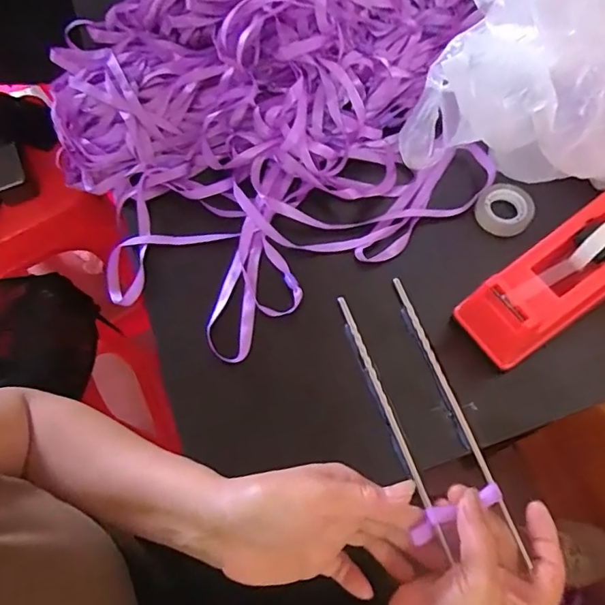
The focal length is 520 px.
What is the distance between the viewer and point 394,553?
0.369m

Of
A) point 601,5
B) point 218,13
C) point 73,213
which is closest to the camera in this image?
point 601,5

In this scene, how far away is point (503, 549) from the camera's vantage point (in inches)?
13.79

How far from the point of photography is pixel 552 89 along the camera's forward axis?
0.342 meters

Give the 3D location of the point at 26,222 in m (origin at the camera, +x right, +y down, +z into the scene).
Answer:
(-0.459, -0.133, 0.870)

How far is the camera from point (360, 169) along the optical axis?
49.1 cm

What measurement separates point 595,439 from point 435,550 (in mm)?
560

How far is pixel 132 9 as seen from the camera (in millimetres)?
583

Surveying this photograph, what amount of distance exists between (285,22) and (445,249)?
9.91 inches

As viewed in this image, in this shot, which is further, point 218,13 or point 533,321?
point 218,13

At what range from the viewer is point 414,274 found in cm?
44.3

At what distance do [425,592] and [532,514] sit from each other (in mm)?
97

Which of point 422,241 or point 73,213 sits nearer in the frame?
point 422,241

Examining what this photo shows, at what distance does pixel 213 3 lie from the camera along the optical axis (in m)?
0.505

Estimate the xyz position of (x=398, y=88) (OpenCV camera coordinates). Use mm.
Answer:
(93, -207, 506)

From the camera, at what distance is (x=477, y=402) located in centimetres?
39.4

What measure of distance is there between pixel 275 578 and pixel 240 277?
0.232 metres

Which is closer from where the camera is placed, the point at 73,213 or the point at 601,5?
the point at 601,5

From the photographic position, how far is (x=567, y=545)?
79.0 centimetres

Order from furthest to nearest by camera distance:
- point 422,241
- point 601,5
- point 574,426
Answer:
1. point 574,426
2. point 422,241
3. point 601,5

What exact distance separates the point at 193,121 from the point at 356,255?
0.208 m

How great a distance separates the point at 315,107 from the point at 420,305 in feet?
0.689

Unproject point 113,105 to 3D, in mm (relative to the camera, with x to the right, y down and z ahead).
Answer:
(-181, -189, 501)
